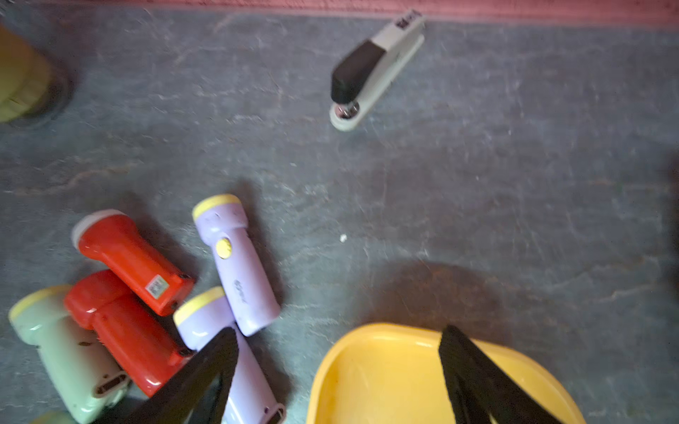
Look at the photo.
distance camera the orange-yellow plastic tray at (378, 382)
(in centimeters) 20.2 cm
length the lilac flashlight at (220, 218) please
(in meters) 0.121 m
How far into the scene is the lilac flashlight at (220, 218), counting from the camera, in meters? 0.222 m
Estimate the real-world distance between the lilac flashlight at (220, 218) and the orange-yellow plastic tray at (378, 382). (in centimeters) 19.4 cm
